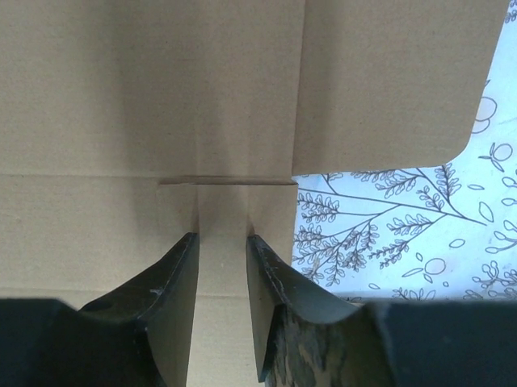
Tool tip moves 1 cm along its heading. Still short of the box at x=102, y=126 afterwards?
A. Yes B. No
A
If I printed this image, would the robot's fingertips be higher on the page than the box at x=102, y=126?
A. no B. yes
A
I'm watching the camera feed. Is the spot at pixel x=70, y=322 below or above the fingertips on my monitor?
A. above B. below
B
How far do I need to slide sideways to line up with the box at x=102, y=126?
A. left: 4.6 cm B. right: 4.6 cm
A
